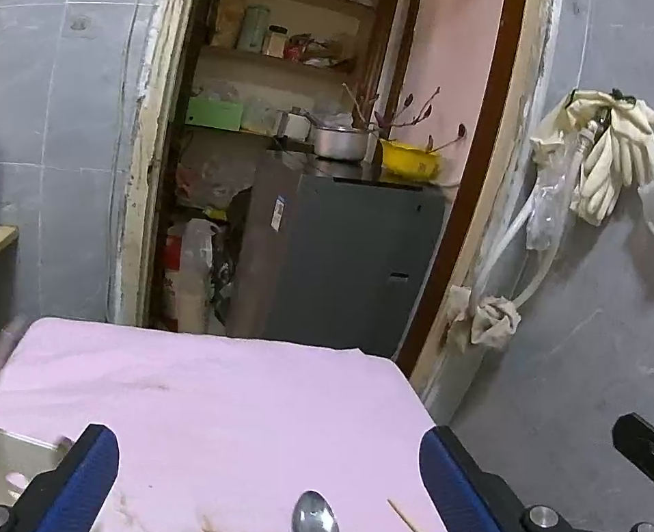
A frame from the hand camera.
**Question:** distance from camera to the spot at column 542, row 79, in m? No need to be exact.
**Answer:** Somewhere near 0.8m.

**Question:** The spot at column 450, row 408 — depth, in m? No need to be exact.
**Answer:** Depth: 1.0m.

**Question:** how far away is the spot at column 460, row 2 from the camera in this shot
I need it in m. No need to be exact.
**Answer:** Close to 1.3m.

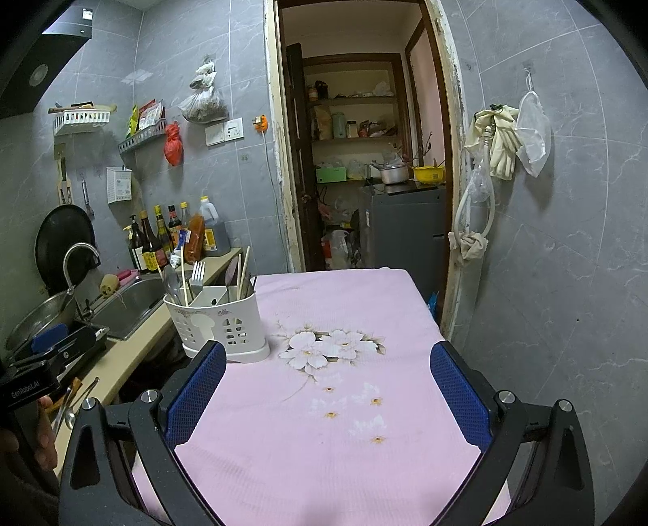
**Question:** distance from camera to the spot at column 327, row 62, in m? No need to be exact.
**Answer:** Somewhere near 1.6m.

**Question:** The spot at column 125, row 358 — depth, in m? No need to be exact.
**Answer:** Depth: 0.4m.

**Question:** how far away is the spot at column 476, row 284 from the camera in this shot
I need it in m. No need to be exact.
**Answer:** Close to 1.0m.

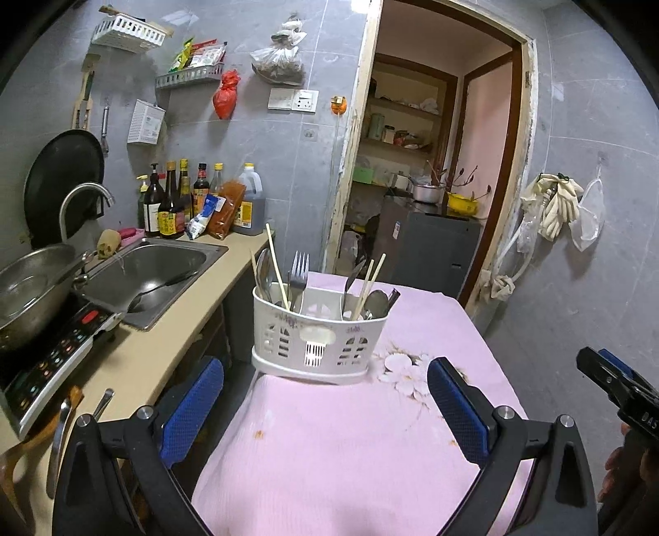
**Question:** distance from camera to the spot at column 149, row 316, in m? No need to be exact.
**Answer:** Somewhere near 0.4m.

**Question:** The spot at column 436, row 82 — depth, in m? No need to be exact.
**Answer:** Depth: 1.5m.

**Question:** how far away is the spot at column 175, row 330 from the camera in this shot
I need it in m. No need to be exact.
**Answer:** Close to 0.4m.

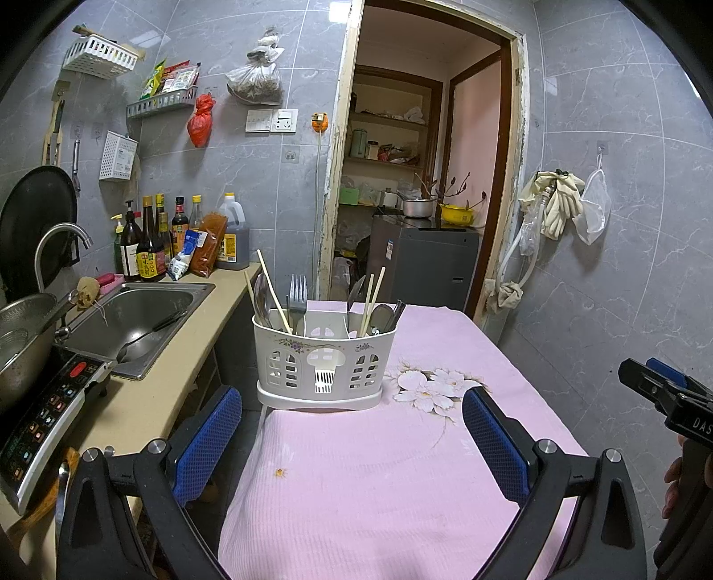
**Question:** distance from camera to the spot at column 411, row 317, in m? No need to be exact.
**Answer:** Somewhere near 0.7m.

**Question:** The spot at column 290, row 224 — depth, in m? No need to be exact.
**Answer:** Depth: 0.9m.

**Question:** how far away is the spot at column 518, row 317 from the camera in this shot
I need it in m. No need to be exact.
**Answer:** Close to 1.0m.

